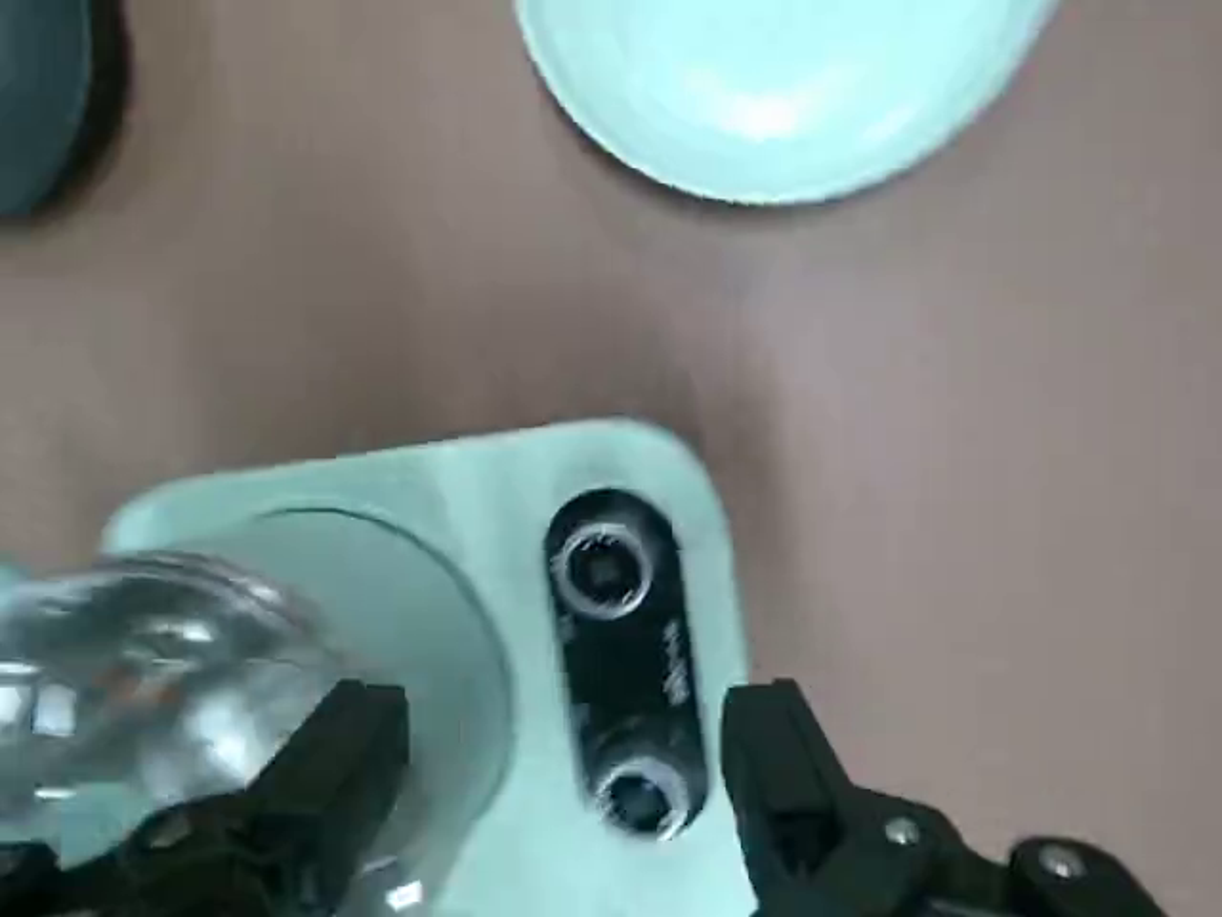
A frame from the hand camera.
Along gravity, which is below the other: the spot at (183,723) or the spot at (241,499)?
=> the spot at (241,499)
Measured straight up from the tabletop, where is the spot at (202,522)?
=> about 5.3 cm
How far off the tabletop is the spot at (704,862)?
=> about 5.5 cm
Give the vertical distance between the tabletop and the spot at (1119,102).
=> about 0.0 cm
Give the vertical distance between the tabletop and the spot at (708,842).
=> about 5.5 cm
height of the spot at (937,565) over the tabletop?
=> about 0.0 cm
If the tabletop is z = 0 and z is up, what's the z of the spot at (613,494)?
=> about 5.6 cm
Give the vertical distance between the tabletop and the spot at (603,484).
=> about 5.4 cm
